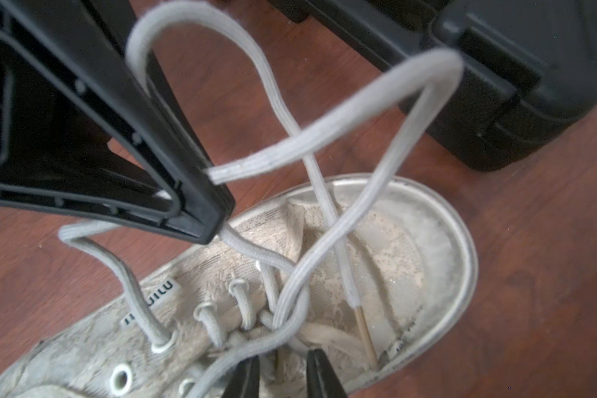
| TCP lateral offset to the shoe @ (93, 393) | 0.06 m left |
